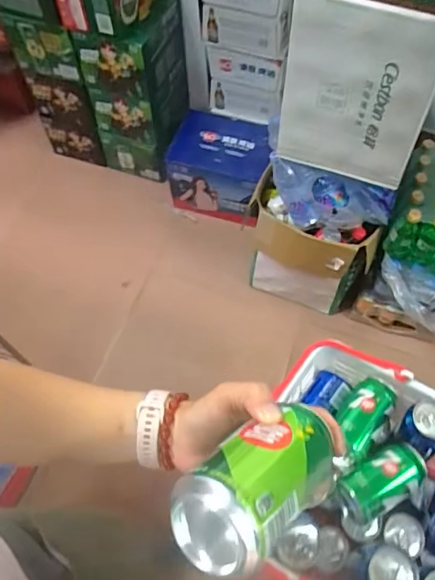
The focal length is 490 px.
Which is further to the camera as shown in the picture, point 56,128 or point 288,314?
point 56,128

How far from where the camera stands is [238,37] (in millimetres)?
1404

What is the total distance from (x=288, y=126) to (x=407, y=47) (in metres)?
0.29

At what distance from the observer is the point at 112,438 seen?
1.216 ft

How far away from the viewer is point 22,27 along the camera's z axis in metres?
1.47

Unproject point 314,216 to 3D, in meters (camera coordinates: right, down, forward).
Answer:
(0.238, -0.179, 1.189)

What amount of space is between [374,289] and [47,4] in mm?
1203

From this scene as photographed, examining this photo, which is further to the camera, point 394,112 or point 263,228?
point 263,228

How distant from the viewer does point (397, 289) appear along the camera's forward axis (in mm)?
1186

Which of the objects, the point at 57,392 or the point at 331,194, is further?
the point at 331,194

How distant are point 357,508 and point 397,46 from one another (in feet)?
2.37

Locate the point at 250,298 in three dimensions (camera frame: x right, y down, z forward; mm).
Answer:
(110, 27, 1590)

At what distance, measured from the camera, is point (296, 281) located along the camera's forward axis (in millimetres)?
1399

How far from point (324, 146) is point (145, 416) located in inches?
32.31

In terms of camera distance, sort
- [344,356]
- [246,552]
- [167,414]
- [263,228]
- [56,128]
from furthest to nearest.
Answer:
[56,128] → [263,228] → [344,356] → [167,414] → [246,552]

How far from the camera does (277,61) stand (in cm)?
141.4

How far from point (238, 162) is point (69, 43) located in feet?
1.91

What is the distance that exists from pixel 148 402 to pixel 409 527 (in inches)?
19.08

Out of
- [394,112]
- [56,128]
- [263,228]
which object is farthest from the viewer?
[56,128]

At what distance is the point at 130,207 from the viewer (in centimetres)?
190.5

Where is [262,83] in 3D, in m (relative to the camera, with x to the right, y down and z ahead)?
(0.137, -0.625, 1.494)

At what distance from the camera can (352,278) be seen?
4.415ft

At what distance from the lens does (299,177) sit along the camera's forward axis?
3.711 feet
